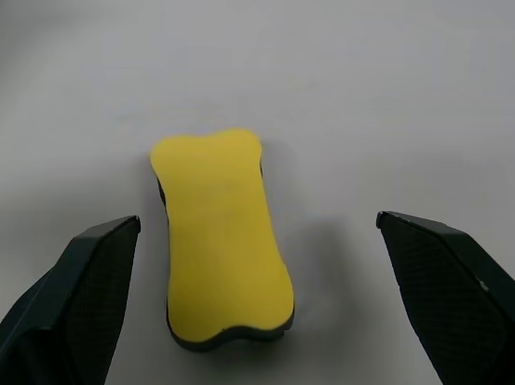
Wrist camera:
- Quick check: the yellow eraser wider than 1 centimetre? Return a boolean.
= True
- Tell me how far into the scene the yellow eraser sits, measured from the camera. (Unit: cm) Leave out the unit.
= 10.5
